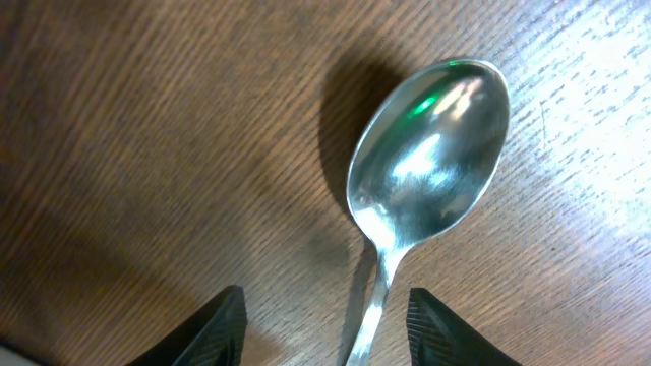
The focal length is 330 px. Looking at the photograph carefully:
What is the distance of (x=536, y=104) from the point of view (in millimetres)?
99

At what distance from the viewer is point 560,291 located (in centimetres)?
12.4

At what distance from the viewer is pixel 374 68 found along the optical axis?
97 mm

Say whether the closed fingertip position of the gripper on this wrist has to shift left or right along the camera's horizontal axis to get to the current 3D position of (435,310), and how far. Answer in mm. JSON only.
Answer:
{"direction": "right", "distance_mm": 26}

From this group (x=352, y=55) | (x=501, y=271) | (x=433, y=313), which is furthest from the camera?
(x=501, y=271)

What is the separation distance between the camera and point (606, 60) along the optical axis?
95mm

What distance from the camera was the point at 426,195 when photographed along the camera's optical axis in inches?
3.95

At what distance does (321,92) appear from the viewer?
10.0 centimetres

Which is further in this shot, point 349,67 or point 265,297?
point 265,297

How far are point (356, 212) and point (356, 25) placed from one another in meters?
0.055

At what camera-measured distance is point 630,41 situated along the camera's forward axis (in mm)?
93

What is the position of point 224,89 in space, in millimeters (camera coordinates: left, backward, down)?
(30, -100, -28)

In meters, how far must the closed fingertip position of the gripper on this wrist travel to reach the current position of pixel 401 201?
0.038

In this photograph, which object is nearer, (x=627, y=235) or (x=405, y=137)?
(x=405, y=137)

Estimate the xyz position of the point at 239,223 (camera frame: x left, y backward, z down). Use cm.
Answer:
(2.9, -11.7, 1.5)

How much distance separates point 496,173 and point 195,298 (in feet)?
0.392

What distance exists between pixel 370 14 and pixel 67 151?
0.346 feet

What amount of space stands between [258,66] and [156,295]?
97 millimetres

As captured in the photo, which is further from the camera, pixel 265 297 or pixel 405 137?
pixel 265 297

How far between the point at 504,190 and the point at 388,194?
41 millimetres

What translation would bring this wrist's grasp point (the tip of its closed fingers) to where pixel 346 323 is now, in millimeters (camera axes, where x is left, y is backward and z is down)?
(-10, -37, 22)

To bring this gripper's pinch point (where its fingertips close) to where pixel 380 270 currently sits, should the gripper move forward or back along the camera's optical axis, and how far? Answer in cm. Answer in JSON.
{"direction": "forward", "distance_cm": 2.4}

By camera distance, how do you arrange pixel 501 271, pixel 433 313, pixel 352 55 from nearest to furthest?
pixel 433 313
pixel 352 55
pixel 501 271

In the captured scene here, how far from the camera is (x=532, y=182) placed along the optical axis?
0.108 meters

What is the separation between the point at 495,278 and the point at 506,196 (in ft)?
0.110

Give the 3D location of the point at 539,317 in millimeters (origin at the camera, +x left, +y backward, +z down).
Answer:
(-86, -129, 54)

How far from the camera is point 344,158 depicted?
0.351ft
